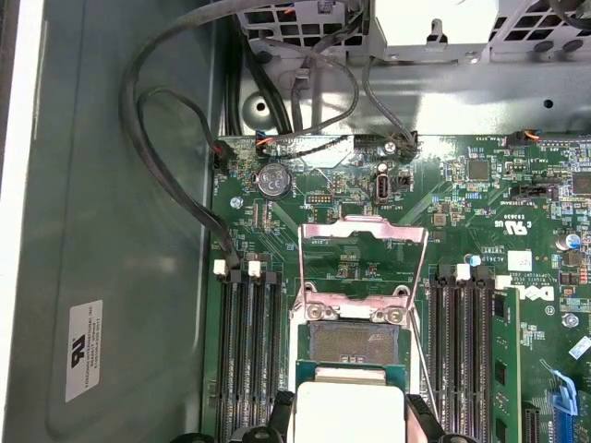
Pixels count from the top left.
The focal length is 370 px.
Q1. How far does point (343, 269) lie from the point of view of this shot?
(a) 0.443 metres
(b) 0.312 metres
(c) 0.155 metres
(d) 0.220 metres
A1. (d) 0.220 metres

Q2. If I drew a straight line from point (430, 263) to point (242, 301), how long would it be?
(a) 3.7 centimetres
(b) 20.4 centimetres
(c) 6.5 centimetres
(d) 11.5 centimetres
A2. (d) 11.5 centimetres

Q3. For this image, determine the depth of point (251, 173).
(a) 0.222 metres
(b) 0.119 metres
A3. (a) 0.222 metres

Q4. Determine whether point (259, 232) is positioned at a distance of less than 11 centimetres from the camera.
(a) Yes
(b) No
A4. (b) No

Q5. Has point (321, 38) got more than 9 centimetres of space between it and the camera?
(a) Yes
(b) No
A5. (a) Yes

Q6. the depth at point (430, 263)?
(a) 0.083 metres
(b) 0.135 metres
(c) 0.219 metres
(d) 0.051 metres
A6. (c) 0.219 metres

